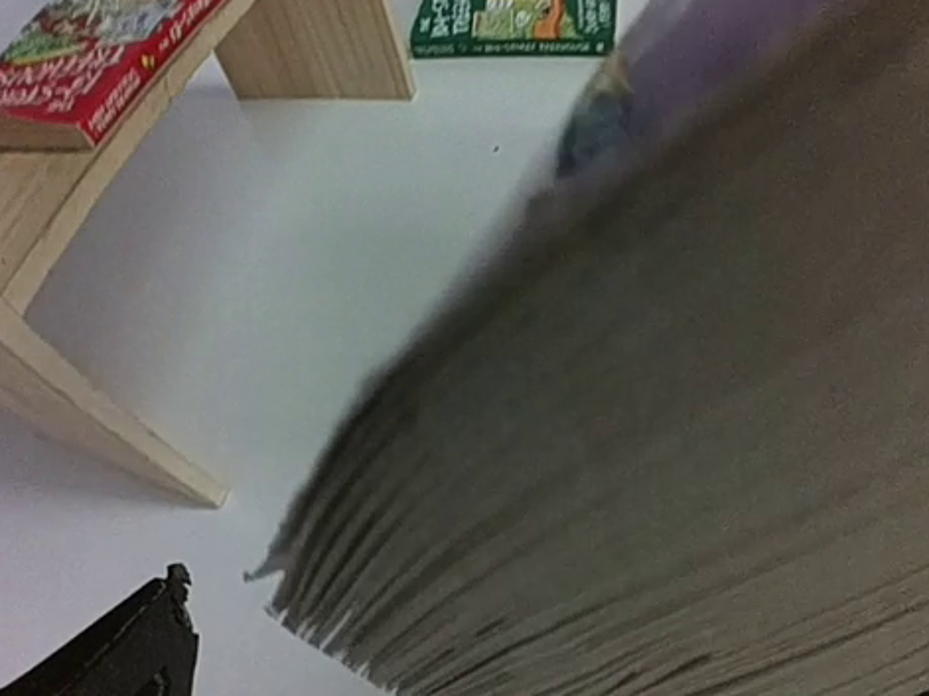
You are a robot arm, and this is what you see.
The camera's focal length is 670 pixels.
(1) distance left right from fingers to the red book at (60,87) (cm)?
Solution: Maybe 21.3 centimetres to the left.
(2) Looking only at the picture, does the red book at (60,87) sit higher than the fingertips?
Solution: Yes.
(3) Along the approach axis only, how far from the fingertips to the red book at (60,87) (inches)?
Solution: About 9.2 inches along the axis.
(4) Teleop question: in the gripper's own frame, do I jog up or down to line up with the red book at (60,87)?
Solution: Shift up.
